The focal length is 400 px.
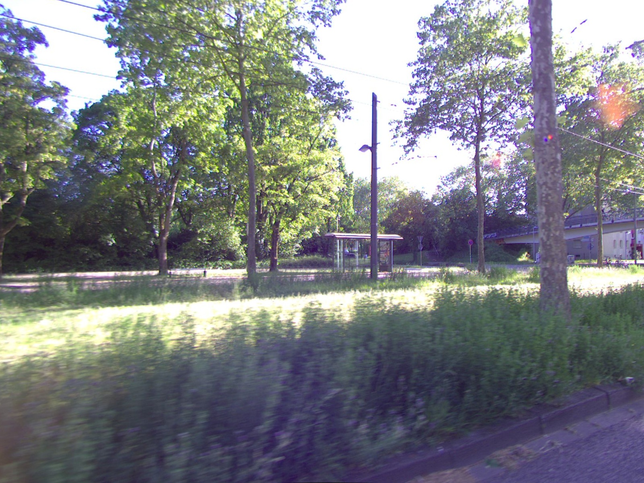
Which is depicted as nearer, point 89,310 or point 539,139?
point 539,139

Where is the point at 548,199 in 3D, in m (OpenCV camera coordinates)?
(2.91, -0.53, 5.03)

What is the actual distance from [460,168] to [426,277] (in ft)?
190

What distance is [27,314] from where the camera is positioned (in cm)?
806

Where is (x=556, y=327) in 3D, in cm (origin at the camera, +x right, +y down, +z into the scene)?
(228, 80, 378)

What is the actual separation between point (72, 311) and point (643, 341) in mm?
10121

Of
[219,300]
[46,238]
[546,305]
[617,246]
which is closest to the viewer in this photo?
[546,305]

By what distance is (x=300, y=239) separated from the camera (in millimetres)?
41687

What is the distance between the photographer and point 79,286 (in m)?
11.6

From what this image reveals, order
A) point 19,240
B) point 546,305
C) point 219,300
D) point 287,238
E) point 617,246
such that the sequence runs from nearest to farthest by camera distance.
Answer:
point 546,305
point 219,300
point 19,240
point 287,238
point 617,246

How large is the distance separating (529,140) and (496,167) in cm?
6451

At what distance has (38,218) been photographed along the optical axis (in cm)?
2457

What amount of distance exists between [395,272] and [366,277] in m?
1.37

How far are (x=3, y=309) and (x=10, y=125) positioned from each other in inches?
632

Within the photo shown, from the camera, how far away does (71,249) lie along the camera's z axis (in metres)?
26.5

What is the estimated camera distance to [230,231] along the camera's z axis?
3044cm

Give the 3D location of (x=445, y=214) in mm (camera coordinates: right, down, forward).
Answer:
(16525, -3477, 52549)

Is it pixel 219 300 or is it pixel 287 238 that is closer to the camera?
pixel 219 300

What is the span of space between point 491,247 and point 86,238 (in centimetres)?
4858

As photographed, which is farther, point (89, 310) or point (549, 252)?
point (89, 310)

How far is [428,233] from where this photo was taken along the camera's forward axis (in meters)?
53.6

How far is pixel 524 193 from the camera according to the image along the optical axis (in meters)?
55.6

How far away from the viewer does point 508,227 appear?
200 feet
